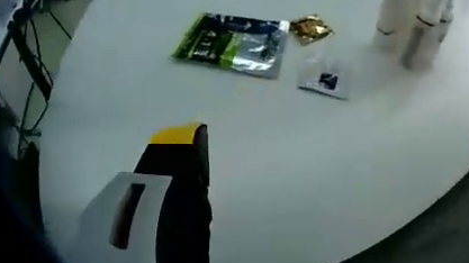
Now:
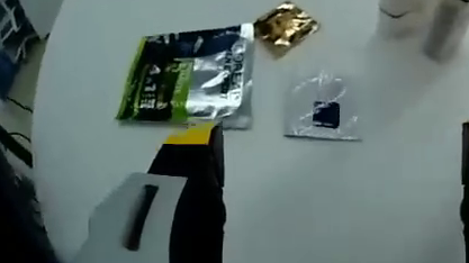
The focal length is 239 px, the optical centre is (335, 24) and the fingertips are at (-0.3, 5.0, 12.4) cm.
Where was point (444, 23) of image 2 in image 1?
[416, 39]
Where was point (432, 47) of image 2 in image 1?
[407, 55]
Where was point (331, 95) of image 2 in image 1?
[334, 72]
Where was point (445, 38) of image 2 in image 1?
[416, 50]
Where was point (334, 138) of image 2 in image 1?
[331, 95]
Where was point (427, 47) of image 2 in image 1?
[405, 55]
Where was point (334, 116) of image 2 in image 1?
[333, 83]
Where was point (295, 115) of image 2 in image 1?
[308, 77]
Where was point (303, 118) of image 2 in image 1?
[312, 80]
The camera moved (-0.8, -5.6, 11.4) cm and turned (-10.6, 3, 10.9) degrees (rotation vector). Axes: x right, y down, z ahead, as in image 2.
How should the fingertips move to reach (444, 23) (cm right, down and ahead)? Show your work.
In image 1: (416, 39)
Lens distortion: too large to triangulate
Estimated depth ≈ 19.6 cm
Right of the camera ≈ 9.7 cm
Down from the camera ≈ -0.2 cm
Offset = (right, down, depth) - fingertips = (9.7, -0.2, 19.6) - (-0.3, 5.0, 12.4) = (10.0, -5.2, 7.2) cm
Would the fingertips close on that exact spot? no
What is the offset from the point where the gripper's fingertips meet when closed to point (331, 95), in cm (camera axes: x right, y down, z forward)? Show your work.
In image 1: (334, 72)
Lens distortion: small
Corrected for the turn = (334, 72) rotated by (10.6, -3, -10.9) degrees = (326, 28)
Shift in y = 28 - 95 = -67 px
Pixels from centre = 28 - 24 = 4 px
Depth = (focal length × move down - pixels from centre × move ahead) / shift = (239 × (-5.6) - 4 × 11.4) / (-67) = (-1338.4 - 45.6) / (-67) = -1384 / (-67) = 20.7 cm
Right of the camera ≈ -0.3 cm
Down from the camera ≈ 6.3 cm
Offset = (right, down, depth) - fingertips = (-0.3, 6.3, 20.7) - (-0.3, 5.0, 12.4) = (0.0, 1.3, 8.3) cm
Would the fingertips close on that exact spot? no
